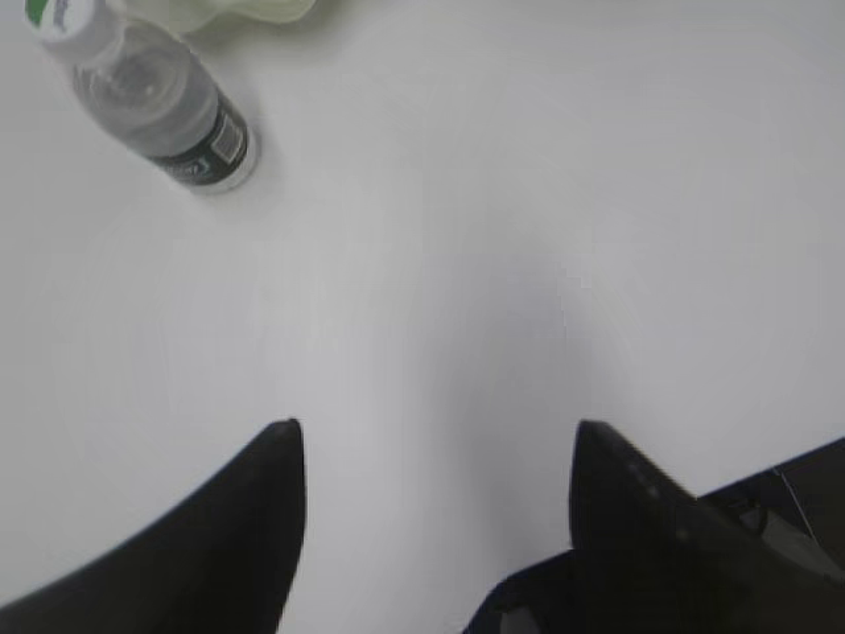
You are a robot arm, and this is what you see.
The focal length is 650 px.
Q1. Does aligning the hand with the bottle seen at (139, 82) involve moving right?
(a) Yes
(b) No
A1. b

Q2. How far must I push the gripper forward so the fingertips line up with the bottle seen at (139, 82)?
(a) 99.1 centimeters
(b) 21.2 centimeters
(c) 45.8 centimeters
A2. b

